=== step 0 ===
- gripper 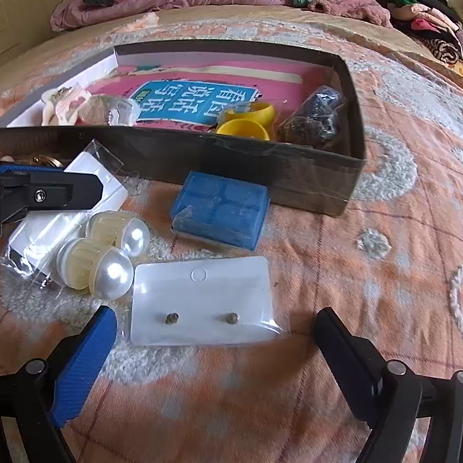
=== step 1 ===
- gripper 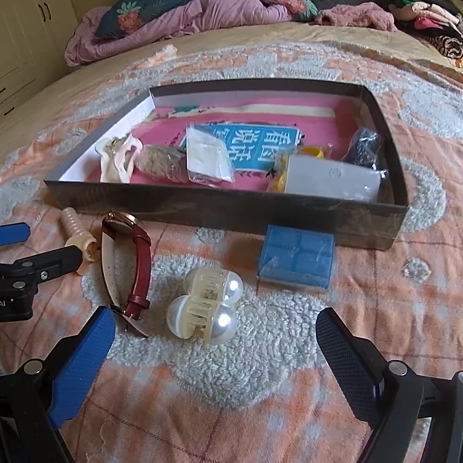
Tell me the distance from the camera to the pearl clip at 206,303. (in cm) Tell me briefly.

Roughly 14 cm.

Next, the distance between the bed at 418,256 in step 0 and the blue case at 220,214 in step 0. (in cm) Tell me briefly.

My estimate is 11 cm.

